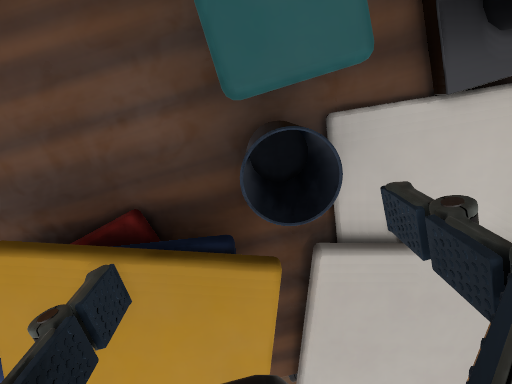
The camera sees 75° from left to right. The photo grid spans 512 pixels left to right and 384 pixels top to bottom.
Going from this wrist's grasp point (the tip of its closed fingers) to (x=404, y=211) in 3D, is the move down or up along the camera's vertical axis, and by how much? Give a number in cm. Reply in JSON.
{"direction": "up", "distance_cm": 1.9}

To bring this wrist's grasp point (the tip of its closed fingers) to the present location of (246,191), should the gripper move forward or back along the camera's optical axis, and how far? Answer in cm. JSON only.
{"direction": "forward", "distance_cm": 5.6}

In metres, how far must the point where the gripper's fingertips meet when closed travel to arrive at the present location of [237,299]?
0.10

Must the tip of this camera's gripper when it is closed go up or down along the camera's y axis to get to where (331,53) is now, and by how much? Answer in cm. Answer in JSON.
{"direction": "up", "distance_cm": 7.8}

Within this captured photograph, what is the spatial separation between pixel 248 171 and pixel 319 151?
58 mm

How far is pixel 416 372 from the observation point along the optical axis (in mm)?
375

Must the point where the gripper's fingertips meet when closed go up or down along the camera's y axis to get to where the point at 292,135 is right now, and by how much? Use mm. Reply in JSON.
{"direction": "up", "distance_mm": 79}

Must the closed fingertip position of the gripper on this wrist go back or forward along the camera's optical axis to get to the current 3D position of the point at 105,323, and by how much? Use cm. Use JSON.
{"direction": "back", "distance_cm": 2.1}

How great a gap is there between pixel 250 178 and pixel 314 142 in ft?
0.19

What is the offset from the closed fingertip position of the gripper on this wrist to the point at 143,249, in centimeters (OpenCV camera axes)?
(-8.4, 1.7, 8.5)

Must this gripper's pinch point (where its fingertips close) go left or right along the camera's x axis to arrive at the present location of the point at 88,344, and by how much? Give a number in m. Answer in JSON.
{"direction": "left", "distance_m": 0.066}

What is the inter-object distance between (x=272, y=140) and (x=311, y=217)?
0.325 feet

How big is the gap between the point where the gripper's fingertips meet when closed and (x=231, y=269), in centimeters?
8.4

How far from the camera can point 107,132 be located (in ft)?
0.99

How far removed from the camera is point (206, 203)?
32.6 centimetres

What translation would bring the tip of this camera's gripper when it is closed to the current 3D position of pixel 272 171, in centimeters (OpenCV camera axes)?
(1.8, -4.7, 13.9)

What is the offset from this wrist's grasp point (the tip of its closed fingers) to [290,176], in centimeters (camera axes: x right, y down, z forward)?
(3.5, -4.2, 14.0)

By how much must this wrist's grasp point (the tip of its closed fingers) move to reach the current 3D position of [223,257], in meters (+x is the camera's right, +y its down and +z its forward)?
(-0.022, 0.022, 0.083)

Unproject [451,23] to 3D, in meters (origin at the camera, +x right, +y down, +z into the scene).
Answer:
(0.155, -0.134, 0.264)

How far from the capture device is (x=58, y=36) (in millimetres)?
278
